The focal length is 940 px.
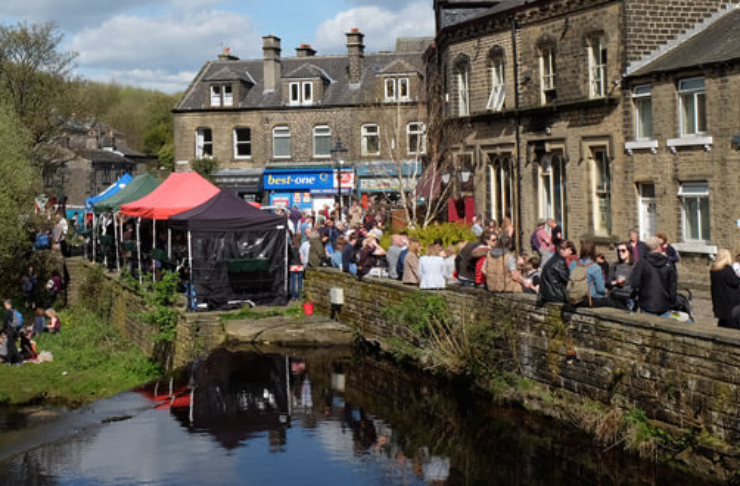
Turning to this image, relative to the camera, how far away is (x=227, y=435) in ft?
47.8

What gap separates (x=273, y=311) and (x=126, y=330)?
469 cm

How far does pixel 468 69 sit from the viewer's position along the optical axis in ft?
91.4

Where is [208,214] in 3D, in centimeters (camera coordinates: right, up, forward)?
(-357, 64, 2088)

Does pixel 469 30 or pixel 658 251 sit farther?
pixel 469 30

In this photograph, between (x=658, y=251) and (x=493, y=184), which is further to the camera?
(x=493, y=184)

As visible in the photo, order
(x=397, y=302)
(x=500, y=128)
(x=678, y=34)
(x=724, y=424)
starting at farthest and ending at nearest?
(x=500, y=128)
(x=678, y=34)
(x=397, y=302)
(x=724, y=424)

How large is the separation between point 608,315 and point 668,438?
1.80 m

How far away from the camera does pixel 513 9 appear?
25086 mm

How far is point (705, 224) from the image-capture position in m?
19.9

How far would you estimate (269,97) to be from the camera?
4665 cm

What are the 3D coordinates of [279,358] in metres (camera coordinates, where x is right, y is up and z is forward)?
(-1.84, -2.33, 19.30)

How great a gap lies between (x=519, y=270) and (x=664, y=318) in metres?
4.47

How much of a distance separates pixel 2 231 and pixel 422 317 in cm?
1576

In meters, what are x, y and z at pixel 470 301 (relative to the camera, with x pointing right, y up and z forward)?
(1.70, -0.97, 15.91)

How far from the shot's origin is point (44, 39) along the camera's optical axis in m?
43.4

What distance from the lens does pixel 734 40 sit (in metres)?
19.6

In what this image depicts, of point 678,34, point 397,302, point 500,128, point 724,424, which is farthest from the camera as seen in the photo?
point 500,128

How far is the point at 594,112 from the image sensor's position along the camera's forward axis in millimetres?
22763

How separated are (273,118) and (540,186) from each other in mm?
23393

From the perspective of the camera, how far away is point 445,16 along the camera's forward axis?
30986 mm

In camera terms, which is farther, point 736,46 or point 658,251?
point 736,46

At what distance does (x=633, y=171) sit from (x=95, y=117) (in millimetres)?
51277
